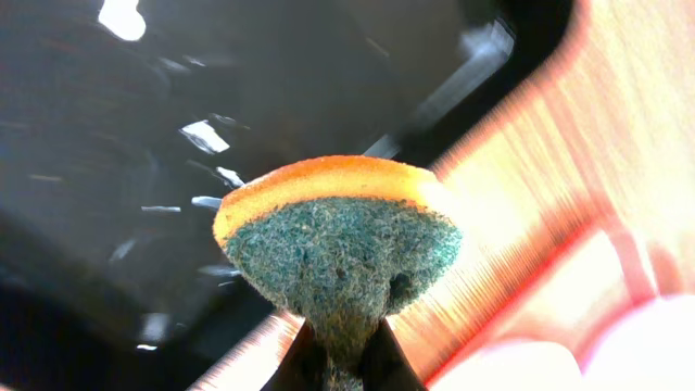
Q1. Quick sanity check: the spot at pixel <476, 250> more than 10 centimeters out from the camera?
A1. yes

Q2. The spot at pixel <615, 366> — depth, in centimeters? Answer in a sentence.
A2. Looking through the camera, the spot at pixel <615, 366> is about 34.8 centimeters away.

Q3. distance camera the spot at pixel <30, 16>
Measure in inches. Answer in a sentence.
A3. Relative to the camera, the spot at pixel <30, 16> sits at a depth of 4.8 inches.

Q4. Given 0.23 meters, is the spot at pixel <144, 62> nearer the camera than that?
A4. yes

